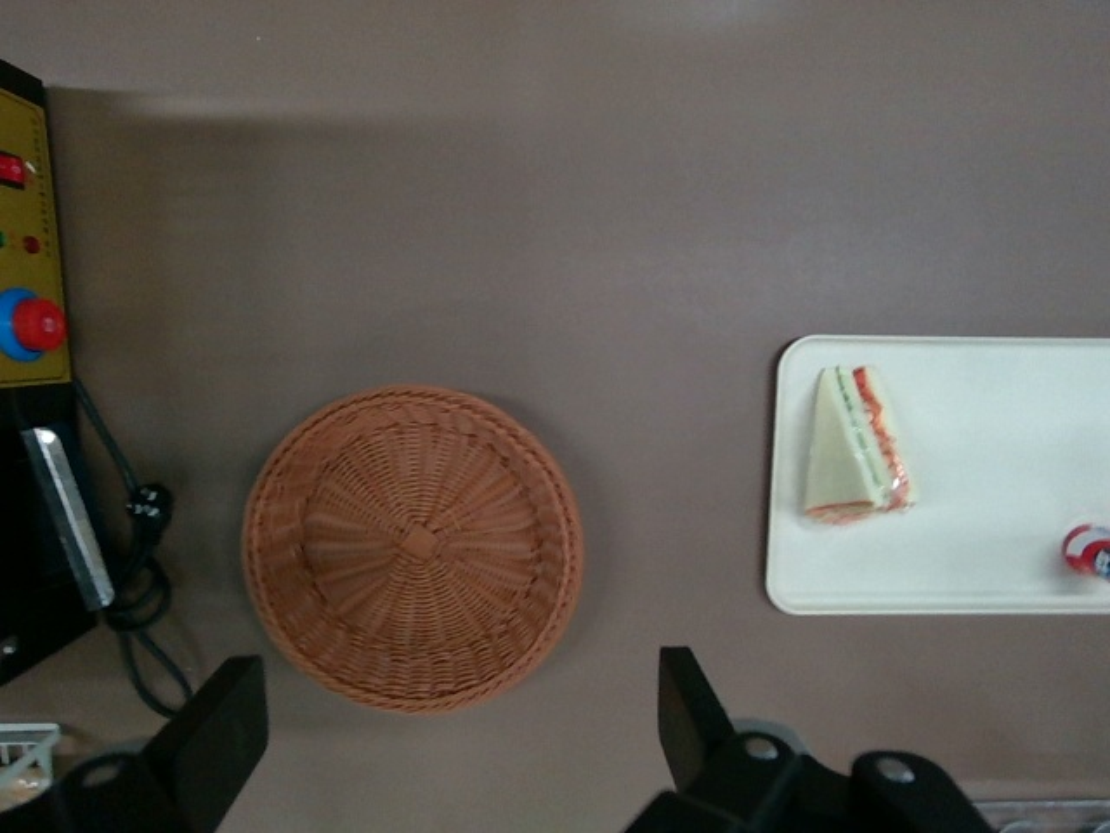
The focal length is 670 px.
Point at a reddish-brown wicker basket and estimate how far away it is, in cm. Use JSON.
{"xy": [413, 528], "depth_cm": 62.0}
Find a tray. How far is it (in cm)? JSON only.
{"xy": [1003, 417], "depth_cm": 63.3}
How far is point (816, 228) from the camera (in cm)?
61.0
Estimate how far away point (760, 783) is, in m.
0.095
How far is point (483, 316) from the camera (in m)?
0.613
